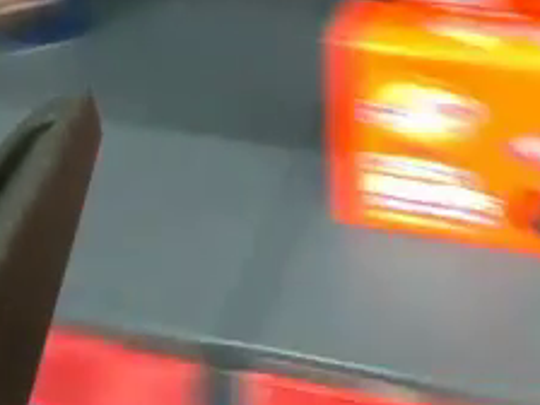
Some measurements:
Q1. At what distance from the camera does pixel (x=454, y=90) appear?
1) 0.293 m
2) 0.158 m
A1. 1

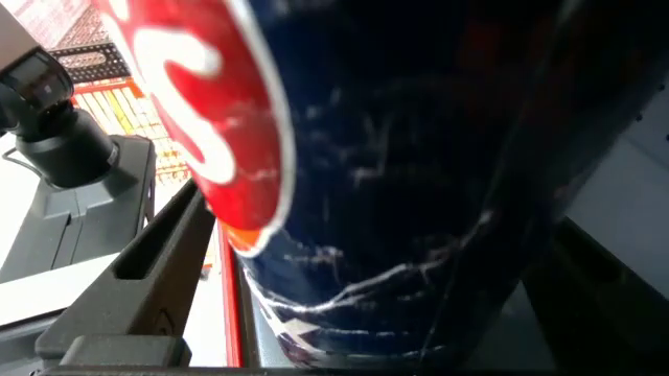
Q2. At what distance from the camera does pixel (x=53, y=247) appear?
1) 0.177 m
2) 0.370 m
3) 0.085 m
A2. 2

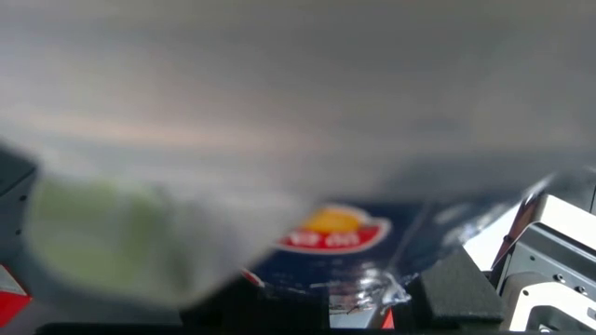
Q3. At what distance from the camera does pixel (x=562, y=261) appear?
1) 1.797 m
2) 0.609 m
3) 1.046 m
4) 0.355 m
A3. 4

